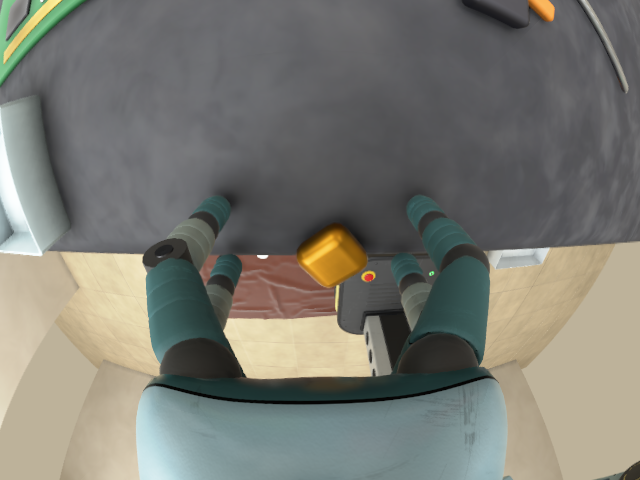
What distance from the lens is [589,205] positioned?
0.414 ft

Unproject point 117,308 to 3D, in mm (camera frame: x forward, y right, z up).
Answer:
(1311, -1520, -514)

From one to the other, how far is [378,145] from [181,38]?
116 millimetres

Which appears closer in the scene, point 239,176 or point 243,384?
point 243,384

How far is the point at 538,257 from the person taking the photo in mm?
1061

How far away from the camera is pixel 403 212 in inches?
5.20

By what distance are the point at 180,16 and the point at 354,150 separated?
0.118 metres

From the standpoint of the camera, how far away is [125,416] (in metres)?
1.437

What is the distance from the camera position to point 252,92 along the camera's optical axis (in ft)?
0.314

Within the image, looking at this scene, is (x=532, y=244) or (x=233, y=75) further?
(x=532, y=244)

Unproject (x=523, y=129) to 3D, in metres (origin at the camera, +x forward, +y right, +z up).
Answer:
(0.100, 0.126, 0.068)

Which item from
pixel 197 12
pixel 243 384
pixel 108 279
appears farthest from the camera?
pixel 108 279

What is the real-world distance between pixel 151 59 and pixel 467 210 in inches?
7.97

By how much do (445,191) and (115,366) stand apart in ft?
11.463

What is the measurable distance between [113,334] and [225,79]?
100.12 inches

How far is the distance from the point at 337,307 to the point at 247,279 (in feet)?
1.543

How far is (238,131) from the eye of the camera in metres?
0.106

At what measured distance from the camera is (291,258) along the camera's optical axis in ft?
3.504

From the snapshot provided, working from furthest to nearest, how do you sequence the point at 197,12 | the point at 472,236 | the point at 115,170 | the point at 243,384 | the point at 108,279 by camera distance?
1. the point at 108,279
2. the point at 472,236
3. the point at 115,170
4. the point at 197,12
5. the point at 243,384

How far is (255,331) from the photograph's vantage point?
4.496 ft

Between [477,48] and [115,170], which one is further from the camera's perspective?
[115,170]

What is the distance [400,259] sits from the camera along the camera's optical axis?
0.435ft

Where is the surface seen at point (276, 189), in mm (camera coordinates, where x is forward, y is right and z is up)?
(123, -23, 26)
